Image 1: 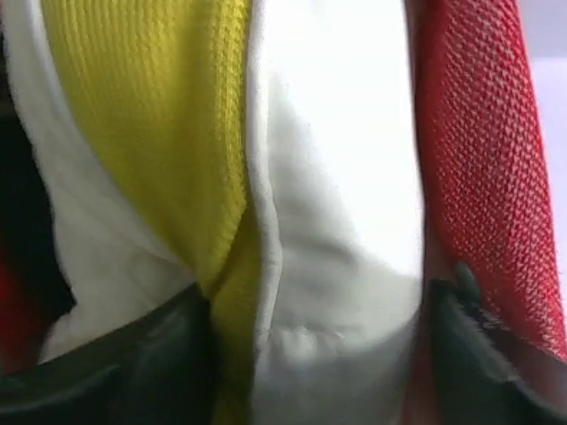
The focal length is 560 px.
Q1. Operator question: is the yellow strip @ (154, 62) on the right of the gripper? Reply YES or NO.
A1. NO

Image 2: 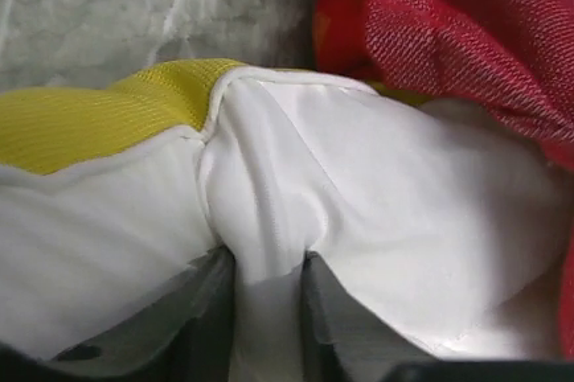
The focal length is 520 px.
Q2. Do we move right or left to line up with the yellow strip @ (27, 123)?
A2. left

